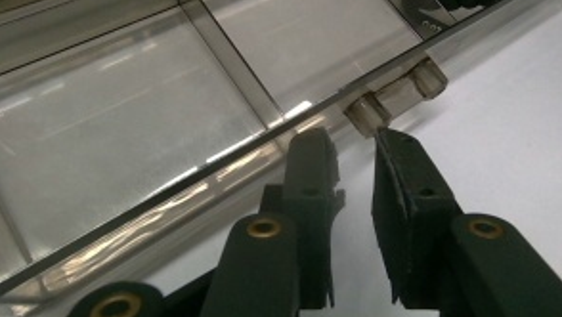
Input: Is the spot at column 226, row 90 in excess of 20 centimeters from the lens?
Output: nope
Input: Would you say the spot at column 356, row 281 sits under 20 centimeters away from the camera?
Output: yep
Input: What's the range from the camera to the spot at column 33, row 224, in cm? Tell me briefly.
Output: Along the camera's viewing axis, the spot at column 33, row 224 is 12 centimeters out.
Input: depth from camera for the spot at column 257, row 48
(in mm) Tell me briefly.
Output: The range from the camera to the spot at column 257, row 48 is 143 millimeters.
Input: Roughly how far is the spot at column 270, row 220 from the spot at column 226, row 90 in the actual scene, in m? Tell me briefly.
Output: The spot at column 270, row 220 and the spot at column 226, row 90 are 0.07 meters apart.
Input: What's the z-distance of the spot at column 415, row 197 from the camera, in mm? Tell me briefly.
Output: The camera sees the spot at column 415, row 197 at a depth of 72 millimeters.
